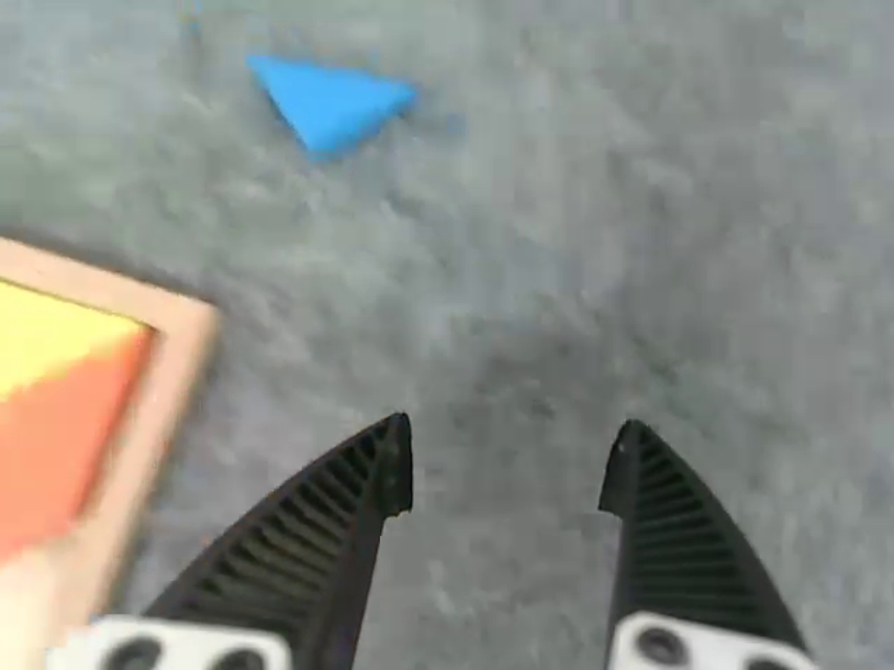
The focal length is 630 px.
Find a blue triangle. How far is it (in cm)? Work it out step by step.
Location: (333, 101)
Edges: (318, 158), (333, 68)
Apparent size = sqrt((333 - 318)^2 + (158 - 68)^2) = 91 px
Physical size: about 2.6 cm
Distance = focal length * physical size / apparent size = 630 * 2.6 / 91 = 18.0 cm
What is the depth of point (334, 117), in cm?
16.7
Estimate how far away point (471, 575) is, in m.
0.164
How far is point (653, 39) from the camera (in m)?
0.185
